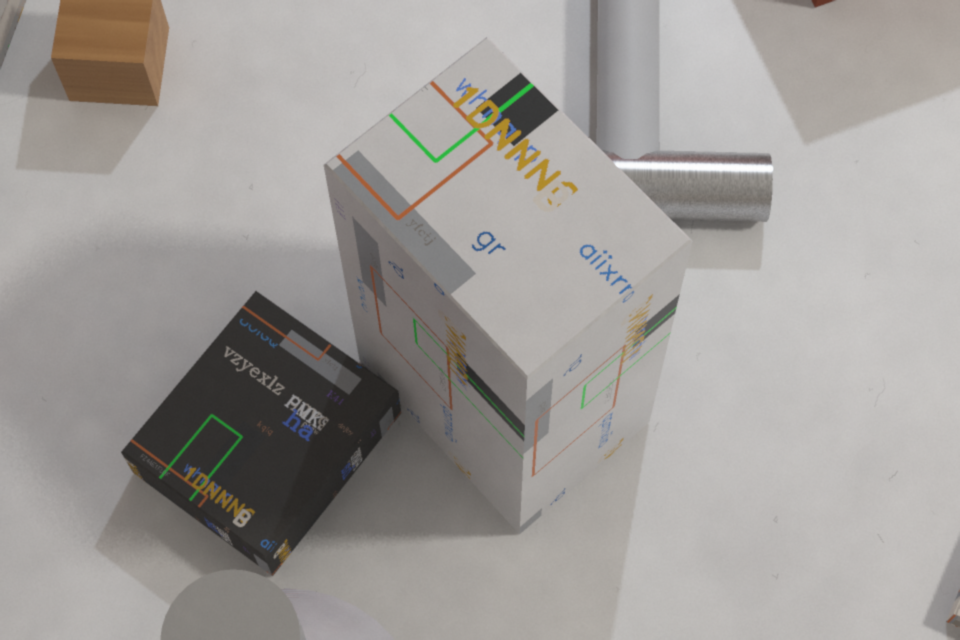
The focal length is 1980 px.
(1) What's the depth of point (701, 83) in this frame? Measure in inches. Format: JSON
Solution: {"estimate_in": 31.9}
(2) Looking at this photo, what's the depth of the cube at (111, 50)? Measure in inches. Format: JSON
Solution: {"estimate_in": 30.5}
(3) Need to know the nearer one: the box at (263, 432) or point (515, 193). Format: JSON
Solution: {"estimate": "point (515, 193)"}
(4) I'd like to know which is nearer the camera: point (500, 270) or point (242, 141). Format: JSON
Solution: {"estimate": "point (500, 270)"}
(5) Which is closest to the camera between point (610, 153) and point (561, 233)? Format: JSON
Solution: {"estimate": "point (561, 233)"}
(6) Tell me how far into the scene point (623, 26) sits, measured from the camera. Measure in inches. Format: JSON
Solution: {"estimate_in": 31.1}
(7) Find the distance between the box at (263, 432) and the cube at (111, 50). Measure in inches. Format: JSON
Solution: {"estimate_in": 6.6}
